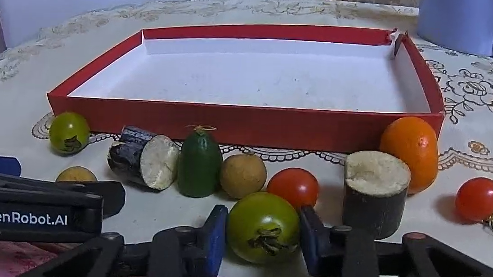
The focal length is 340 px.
Ignore everything else; how wide is the dark green cucumber stub? Answer: roughly 1 inch
What is the depth value of the small brownish round fruit at (242,177)? Answer: 7 inches or so.
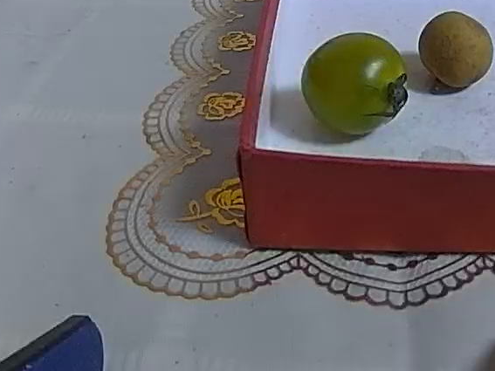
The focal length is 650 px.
What is the depth value of the brown round fruit at (455,44)? Answer: 9 inches or so.
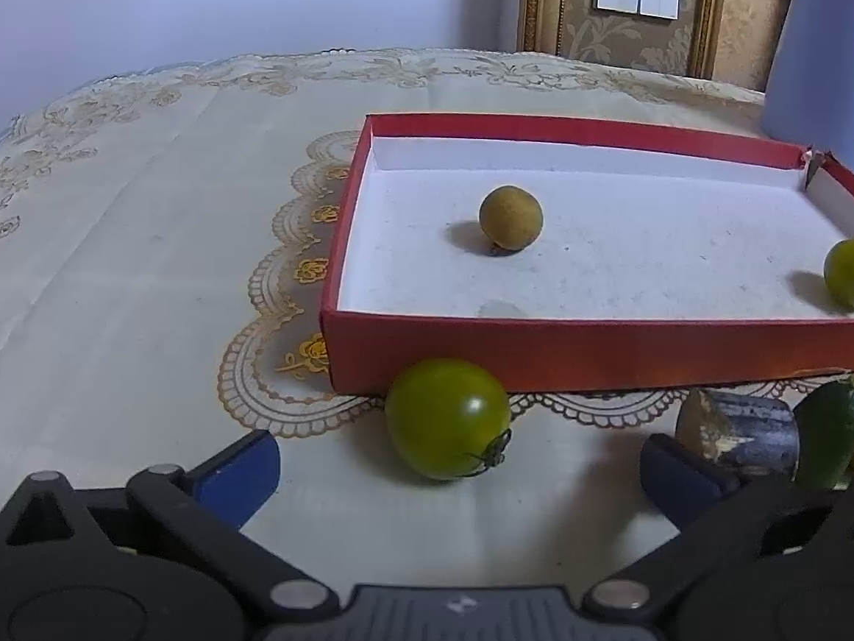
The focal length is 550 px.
What is the depth value of the red box? Answer: 11 inches or so.
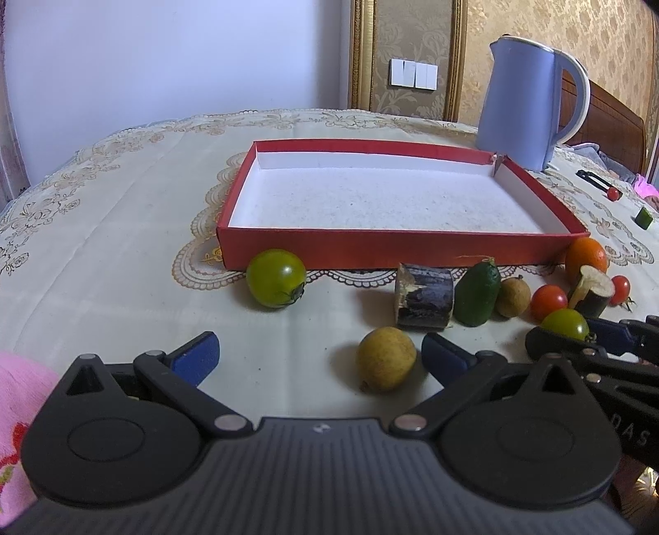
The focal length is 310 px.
What is the depth value of the red box? Answer: 11 inches or so.
